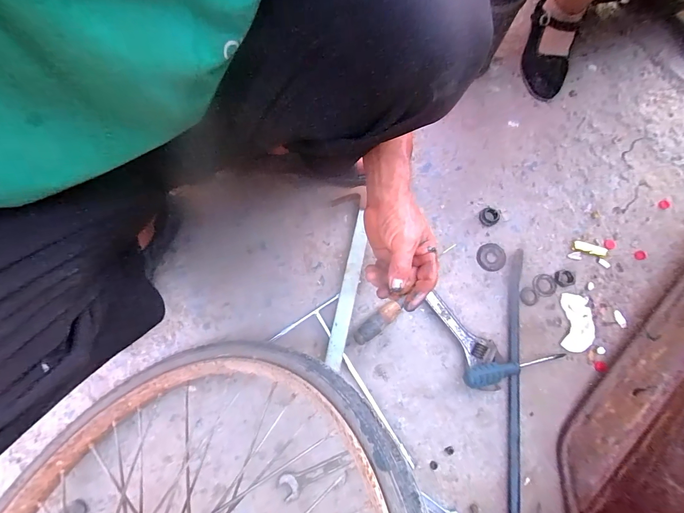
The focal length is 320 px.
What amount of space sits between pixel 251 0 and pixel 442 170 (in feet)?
1.58

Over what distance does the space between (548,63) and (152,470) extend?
3.415 feet

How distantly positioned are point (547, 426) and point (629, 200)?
46.0 centimetres

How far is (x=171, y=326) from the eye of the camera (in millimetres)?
541

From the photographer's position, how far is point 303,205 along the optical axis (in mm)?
602

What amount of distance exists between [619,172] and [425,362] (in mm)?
552

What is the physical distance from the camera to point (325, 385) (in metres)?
0.39

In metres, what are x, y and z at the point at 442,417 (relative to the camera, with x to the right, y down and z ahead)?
(0.165, 0.263, 0.518)

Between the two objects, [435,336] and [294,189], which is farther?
[294,189]

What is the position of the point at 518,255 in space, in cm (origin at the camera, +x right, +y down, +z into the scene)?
(32.5, -0.1, 58.4)

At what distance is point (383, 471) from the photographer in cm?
31.1

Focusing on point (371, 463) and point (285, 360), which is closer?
point (371, 463)

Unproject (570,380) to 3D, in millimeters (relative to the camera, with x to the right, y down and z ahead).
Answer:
(381, 206, 526)

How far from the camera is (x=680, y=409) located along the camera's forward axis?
462 mm

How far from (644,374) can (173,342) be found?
76.4 centimetres

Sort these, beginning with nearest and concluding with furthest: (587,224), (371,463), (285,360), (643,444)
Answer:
(371,463)
(285,360)
(643,444)
(587,224)

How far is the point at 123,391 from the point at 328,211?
1.429ft

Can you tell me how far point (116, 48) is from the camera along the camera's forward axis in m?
0.18

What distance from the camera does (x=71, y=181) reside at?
24.8 cm

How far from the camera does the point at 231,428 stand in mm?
500

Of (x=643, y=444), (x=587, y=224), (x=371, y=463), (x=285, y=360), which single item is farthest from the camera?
(x=587, y=224)

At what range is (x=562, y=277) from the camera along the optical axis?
568 millimetres

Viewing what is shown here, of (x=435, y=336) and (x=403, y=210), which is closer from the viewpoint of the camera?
(x=403, y=210)
